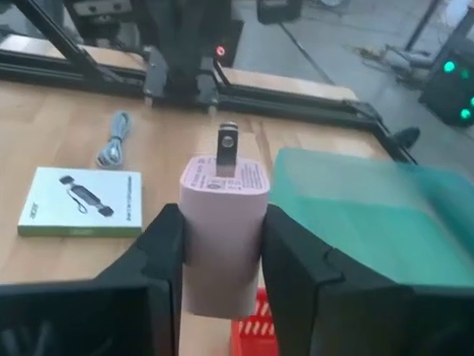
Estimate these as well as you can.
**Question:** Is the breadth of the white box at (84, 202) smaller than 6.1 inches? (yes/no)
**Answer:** Yes

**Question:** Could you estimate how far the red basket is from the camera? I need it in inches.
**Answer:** 10.3

